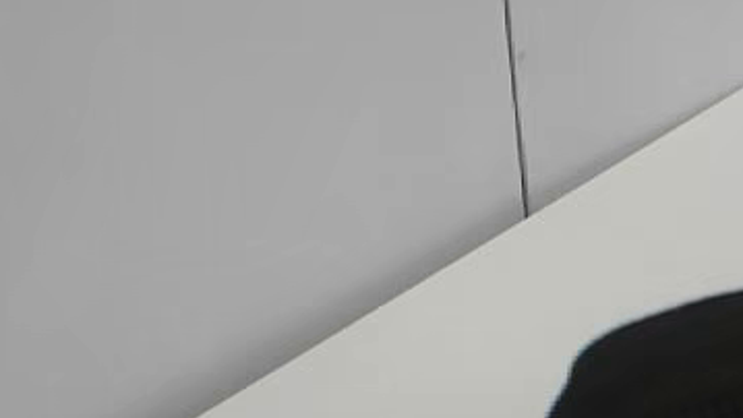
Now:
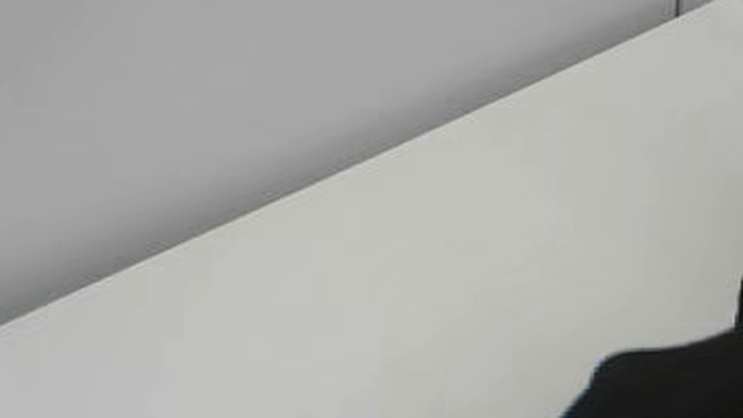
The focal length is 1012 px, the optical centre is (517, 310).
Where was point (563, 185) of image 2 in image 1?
[433, 391]
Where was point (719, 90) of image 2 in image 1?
[571, 281]
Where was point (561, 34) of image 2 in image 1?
[417, 246]
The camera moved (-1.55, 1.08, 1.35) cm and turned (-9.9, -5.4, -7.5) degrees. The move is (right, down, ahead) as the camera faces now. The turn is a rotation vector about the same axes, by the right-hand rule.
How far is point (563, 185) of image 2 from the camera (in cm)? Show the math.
Match in image 1: (433, 391)
Lens distortion: small
Corrected for the turn = (433, 391) rotated by (9.9, 5.4, 7.5) degrees = (530, 211)
Parallax in x = 530 - 563 = -33 px
Pixels from centre = 530 - 517 = 13 px
Depth = (focal length * move right - pixels from centre * move ahead) / parallax = (1012 * (-1.55) - 13 * 1.35) / (-33) = (-1568.6 - 17.55) / (-33) = -1586.15 / (-33) = 48.1 cm
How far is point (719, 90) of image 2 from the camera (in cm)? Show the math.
Match in image 1: (571, 281)
Lens distortion: small
Corrected for the turn = (571, 281) rotated by (9.9, 5.4, 7.5) degrees = (685, 117)
Parallax in x = 685 - 719 = -34 px
Pixels from centre = 685 - 517 = 168 px
Depth = (focal length * move right - pixels from centre * move ahead) / parallax = (1012 * (-1.55) - 168 * 1.35) / (-34) = (-1568.6 - 226.8) / (-34) = -1795.4 / (-34) = 52.8 cm
